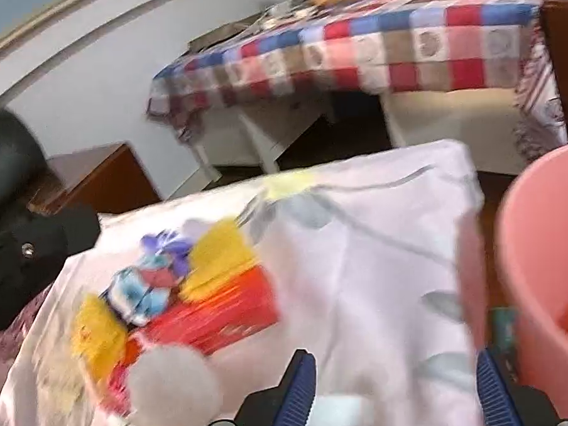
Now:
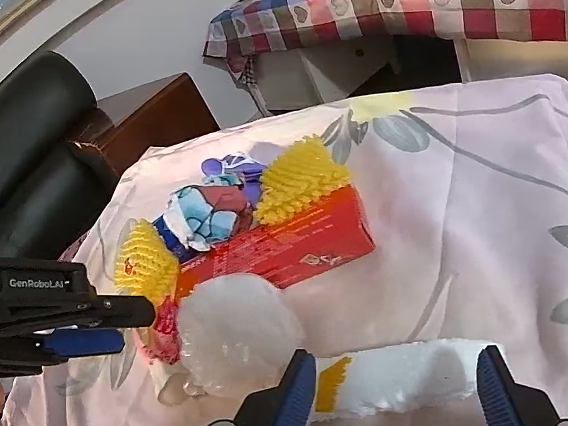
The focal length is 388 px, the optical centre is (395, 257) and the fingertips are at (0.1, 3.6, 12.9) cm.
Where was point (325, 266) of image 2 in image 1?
[240, 335]
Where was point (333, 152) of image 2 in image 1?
[249, 232]
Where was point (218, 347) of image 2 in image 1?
[159, 404]
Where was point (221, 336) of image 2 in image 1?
[161, 394]
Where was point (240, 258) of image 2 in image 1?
[173, 329]
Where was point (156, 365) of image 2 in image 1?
[112, 418]
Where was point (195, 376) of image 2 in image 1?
out of view
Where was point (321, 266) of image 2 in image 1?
[237, 335]
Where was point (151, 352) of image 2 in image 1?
[107, 407]
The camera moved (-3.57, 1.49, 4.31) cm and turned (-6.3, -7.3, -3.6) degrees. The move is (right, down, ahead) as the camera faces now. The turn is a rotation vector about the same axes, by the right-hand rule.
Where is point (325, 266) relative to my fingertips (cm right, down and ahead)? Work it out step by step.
In image 1: (240, 335)
Lens distortion: too large to triangulate
Estimated depth ~ 22.4 cm
Right of the camera = (x - centre x) * depth / focal length = (325 - 395) * 22.4 / 388 = -4.0 cm
Down from the camera = (y - centre y) * depth / focal length = (266 - 257) * 22.4 / 388 = 0.5 cm
From the fingertips = (right, down, depth) - fingertips = (-4.0, 0.5, 22.4) - (0.1, 3.6, 12.9) = (-4.1, -3.1, 9.5) cm
Between the fingers? no
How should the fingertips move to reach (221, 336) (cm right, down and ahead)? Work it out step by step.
In image 1: (161, 394)
Lens distortion: too large to triangulate
Estimated depth ~ 16.2 cm
Right of the camera ~ -8.0 cm
Down from the camera ~ 3.6 cm
From the fingertips = (right, down, depth) - fingertips = (-8.0, 3.6, 16.2) - (0.1, 3.6, 12.9) = (-8.1, 0.0, 3.3) cm
Between the fingers? no
